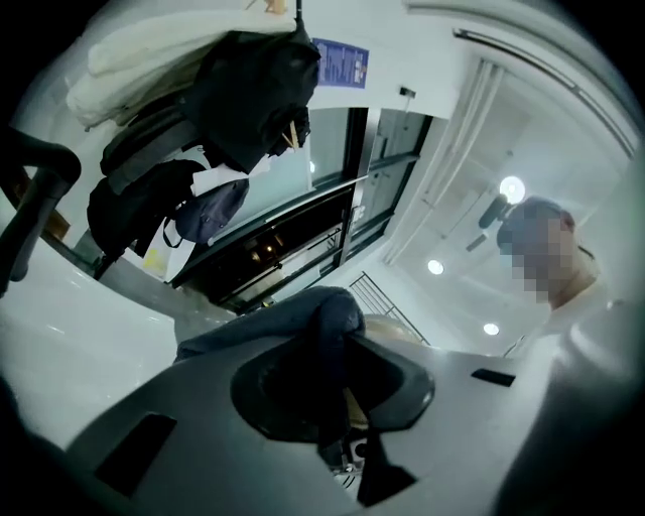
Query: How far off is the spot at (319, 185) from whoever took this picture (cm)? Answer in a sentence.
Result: The depth of the spot at (319, 185) is 174.1 centimeters.
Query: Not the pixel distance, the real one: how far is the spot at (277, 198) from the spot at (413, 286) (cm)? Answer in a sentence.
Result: The direct distance between the spot at (277, 198) and the spot at (413, 286) works out to 512.0 centimeters.
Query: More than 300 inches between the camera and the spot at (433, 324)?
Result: No
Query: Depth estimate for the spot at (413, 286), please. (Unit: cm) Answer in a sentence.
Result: The distance between the lens and the spot at (413, 286) is 479.0 centimeters.
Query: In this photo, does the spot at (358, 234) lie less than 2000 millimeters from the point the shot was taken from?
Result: No
